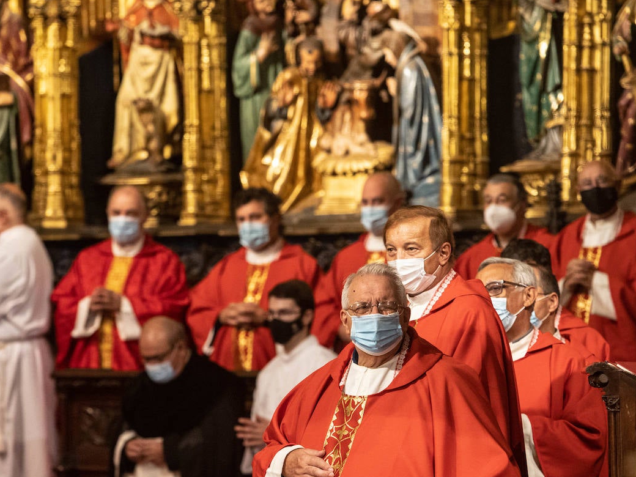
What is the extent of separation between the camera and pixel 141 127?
21.4 m

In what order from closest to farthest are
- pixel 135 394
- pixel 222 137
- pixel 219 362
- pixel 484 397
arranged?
pixel 484 397 < pixel 135 394 < pixel 219 362 < pixel 222 137

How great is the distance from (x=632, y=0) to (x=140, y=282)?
3859 millimetres

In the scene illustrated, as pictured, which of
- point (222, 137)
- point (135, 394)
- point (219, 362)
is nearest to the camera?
point (135, 394)

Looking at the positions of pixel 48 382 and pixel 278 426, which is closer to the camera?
pixel 278 426

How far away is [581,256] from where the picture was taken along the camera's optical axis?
53.8 ft

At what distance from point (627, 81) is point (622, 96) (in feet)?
1.21

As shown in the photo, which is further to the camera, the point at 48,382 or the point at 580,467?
the point at 48,382

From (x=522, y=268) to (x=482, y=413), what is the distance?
2.28 metres

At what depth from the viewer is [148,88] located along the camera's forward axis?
70.1ft

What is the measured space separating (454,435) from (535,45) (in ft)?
36.4

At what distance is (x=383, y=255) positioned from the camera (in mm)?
16943

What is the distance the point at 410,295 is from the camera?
32.1ft

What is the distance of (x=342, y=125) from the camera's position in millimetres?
20299

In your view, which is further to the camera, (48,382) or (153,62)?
(153,62)

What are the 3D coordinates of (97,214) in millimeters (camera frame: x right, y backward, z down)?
(-1822, -21966, -195)

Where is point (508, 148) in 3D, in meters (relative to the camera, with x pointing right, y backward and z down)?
(1.44, -20.11, -0.68)

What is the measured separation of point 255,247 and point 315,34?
13.2 ft

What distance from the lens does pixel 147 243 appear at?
18.1 metres

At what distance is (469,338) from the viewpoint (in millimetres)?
9256

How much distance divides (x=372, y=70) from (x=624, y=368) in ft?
37.3

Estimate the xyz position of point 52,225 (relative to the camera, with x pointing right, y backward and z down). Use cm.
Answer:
(-208, -2076, -10)

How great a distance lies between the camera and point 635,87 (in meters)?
18.1
